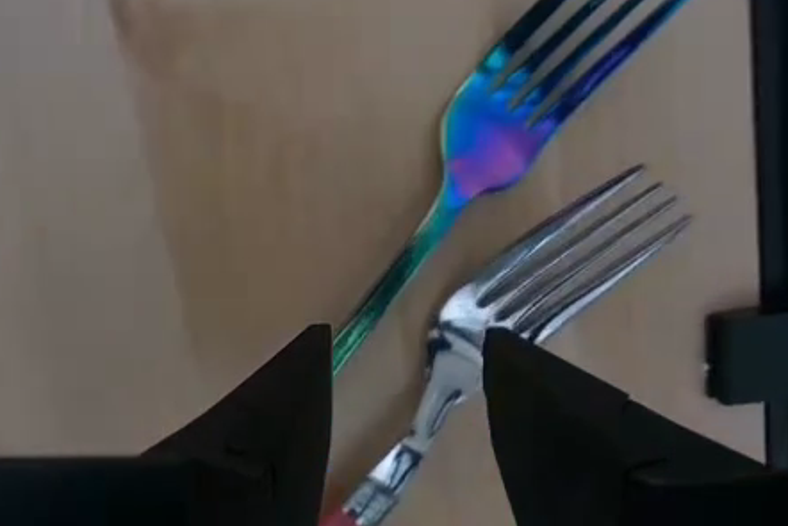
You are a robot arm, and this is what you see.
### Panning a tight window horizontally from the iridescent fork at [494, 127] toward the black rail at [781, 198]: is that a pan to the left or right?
right

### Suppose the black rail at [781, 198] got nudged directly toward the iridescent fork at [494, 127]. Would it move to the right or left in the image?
left

